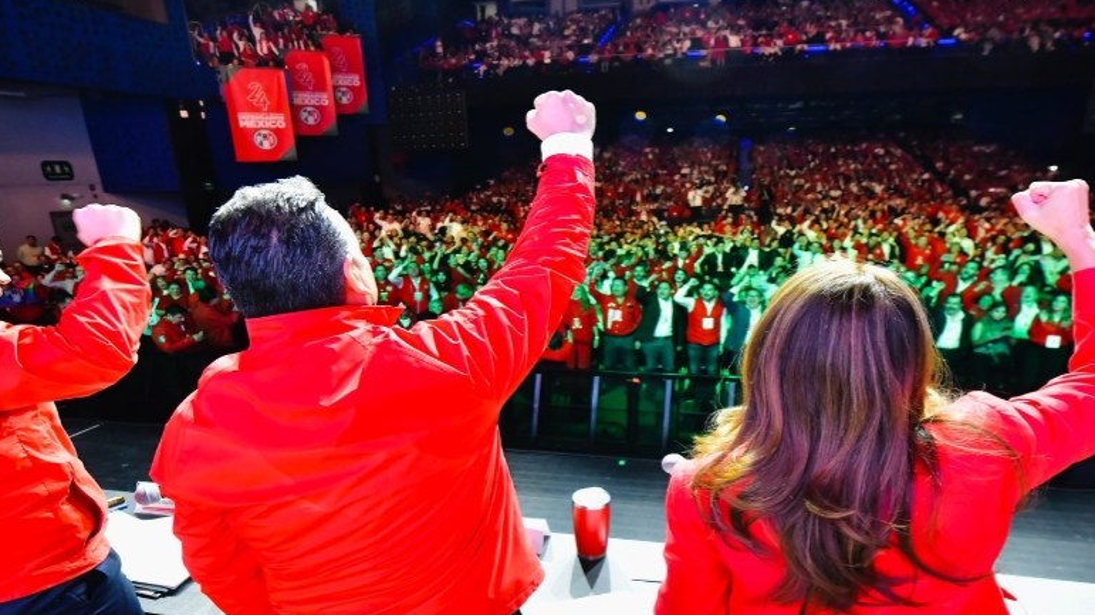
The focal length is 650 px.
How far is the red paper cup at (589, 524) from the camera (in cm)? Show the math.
Endpoints: (591, 486), (591, 563)
Actual size ≈ 23.2 cm
Size in pixels = 563 - 486 = 77 px
Depth = focal length * actual size / size in pixels = 650 * 23.2 / 77 = 195.8 cm
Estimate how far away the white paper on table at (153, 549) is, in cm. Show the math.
Endpoints: (147, 518), (147, 594)
Actual size ≈ 24.9 cm
Size in pixels = 594 - 518 = 76 px
Depth = focal length * actual size / size in pixels = 650 * 24.9 / 76 = 213.0 cm
